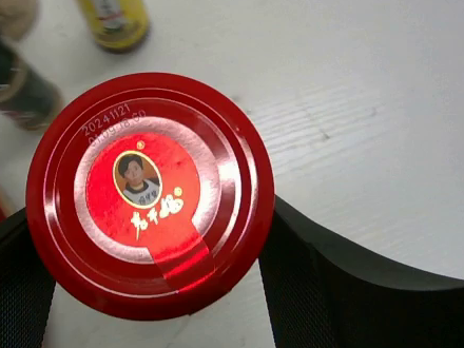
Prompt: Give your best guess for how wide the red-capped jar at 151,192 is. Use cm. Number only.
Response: 6.0

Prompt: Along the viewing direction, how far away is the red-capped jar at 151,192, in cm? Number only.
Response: 9.9

